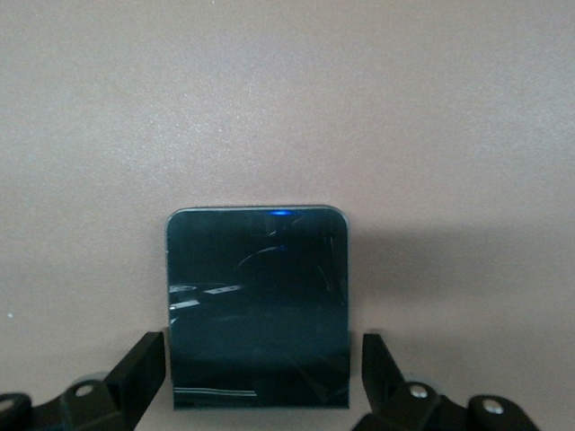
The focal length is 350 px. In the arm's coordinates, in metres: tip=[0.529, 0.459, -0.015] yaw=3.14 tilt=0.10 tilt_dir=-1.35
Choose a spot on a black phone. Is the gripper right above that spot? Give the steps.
Black phone: at (258, 305)
Going straight down, the gripper lands at: (266, 343)
Error right in the picture ≈ -0.001 m
Error up in the picture ≈ 0.024 m
Picture right, in the arm's axes = (cos(yaw), sin(yaw)) = (cos(3.14), sin(3.14)) = (-1.000, 0.002)
Picture up, in the arm's axes = (-sin(yaw), cos(yaw)) = (-0.002, -1.000)
Move = error right · picture right + error up · picture up = -0.001 · (-1.000, 0.002) + 0.024 · (-0.002, -1.000) = (0.001, -0.024) m
Goal = tip + move = (0.529, 0.459) + (0.001, -0.024) = (0.530, 0.435) m
Distance to move = √(0.001² + (-0.024)²) = 0.024 m
Lined up (within 0.02 m)? 0.024 ≥ 0.02, so no
